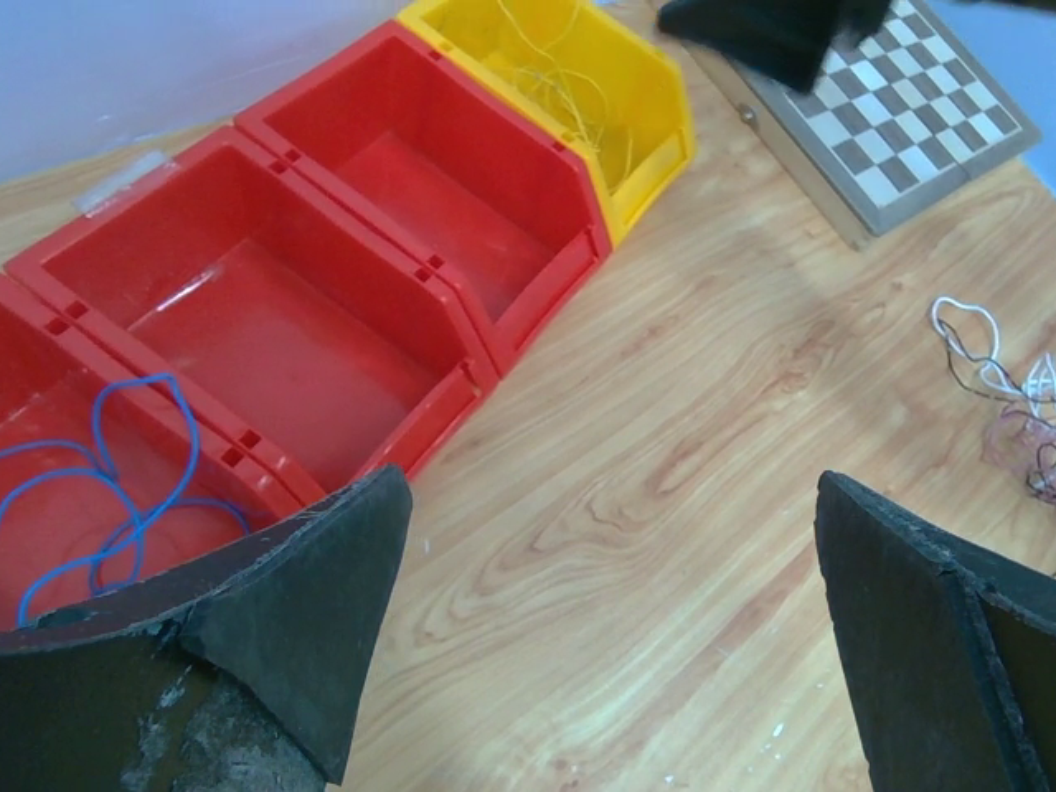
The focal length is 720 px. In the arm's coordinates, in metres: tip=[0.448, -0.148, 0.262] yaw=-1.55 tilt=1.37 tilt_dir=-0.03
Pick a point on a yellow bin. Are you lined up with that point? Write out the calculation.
Yellow bin: at (584, 78)
Where the gripper would land if it went straight down: (476, 651)
Gap right in the image ≈ 0.035 m
Gap up in the image ≈ 0.383 m
Image right, in the arm's axes = (cos(yaw), sin(yaw)) = (cos(-1.55), sin(-1.55)) = (0.021, -1.000)
Image up, in the arm's axes = (-sin(yaw), cos(yaw)) = (1.000, 0.021)
Move = gap right · image right + gap up · image up = 0.035 · (0.021, -1.000) + 0.383 · (1.000, 0.021) = (0.384, -0.027) m
Goal = tip + move = (0.448, -0.148) + (0.384, -0.027) = (0.832, -0.175) m
Distance to move = √(0.384² + (-0.027)²) = 0.385 m
Lined up (within 0.02 m)? 0.385 ≥ 0.02, so no
